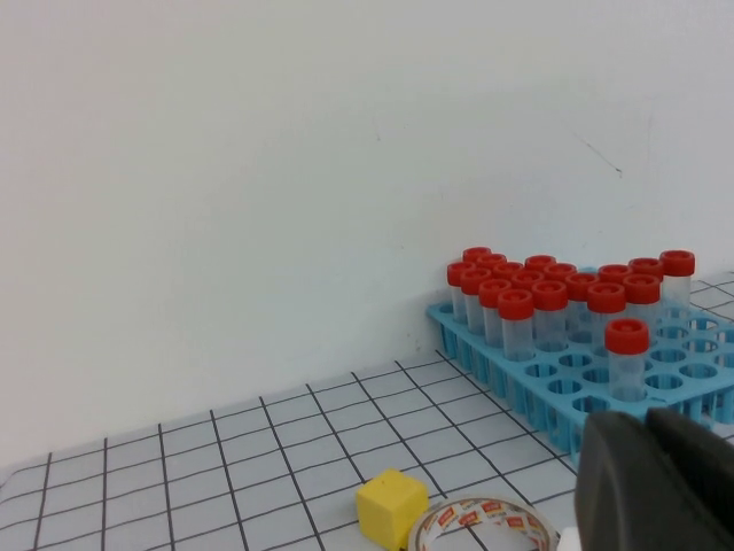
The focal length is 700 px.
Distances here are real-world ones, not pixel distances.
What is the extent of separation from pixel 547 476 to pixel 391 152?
1.047ft

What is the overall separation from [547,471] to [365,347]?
242 millimetres

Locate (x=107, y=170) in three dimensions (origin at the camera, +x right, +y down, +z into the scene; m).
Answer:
(-0.211, -0.090, 0.565)

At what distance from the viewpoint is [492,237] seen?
728 mm

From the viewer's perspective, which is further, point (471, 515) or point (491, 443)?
point (491, 443)

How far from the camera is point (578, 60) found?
2.308 feet

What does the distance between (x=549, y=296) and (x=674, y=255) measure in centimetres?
14.7

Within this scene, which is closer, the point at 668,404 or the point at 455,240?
the point at 668,404

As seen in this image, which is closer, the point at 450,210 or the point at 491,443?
the point at 491,443

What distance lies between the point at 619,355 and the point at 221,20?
15.82 inches

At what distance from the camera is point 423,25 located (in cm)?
63.1

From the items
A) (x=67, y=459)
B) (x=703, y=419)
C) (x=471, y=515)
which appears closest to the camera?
(x=471, y=515)

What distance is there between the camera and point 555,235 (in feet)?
2.491

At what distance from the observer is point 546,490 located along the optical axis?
1.647ft

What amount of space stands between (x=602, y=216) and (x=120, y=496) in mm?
559

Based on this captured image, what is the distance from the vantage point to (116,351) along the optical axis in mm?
612

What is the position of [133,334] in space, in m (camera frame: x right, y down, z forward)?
(-0.206, 0.045, 0.613)

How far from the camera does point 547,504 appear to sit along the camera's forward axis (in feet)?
1.599

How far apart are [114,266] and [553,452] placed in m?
0.388

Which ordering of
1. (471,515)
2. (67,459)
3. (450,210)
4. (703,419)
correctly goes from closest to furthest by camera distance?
1. (471,515)
2. (703,419)
3. (67,459)
4. (450,210)

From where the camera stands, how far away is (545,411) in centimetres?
55.7

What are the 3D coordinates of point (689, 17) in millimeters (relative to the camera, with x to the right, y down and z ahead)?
(337, -279, 741)

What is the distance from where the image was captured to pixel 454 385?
2.195 ft
